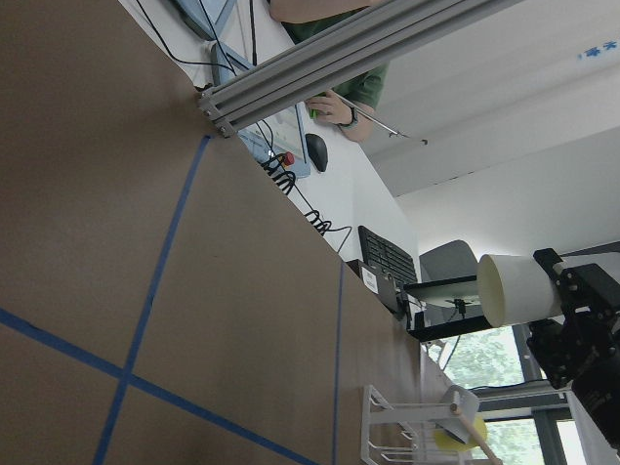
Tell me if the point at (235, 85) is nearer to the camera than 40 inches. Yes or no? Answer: yes
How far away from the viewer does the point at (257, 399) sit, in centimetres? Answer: 57.7 centimetres
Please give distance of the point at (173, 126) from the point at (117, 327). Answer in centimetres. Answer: 27.0 centimetres
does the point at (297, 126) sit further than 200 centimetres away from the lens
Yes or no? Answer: no
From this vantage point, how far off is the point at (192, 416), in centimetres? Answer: 47.8 centimetres
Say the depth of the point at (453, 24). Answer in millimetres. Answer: 516 millimetres
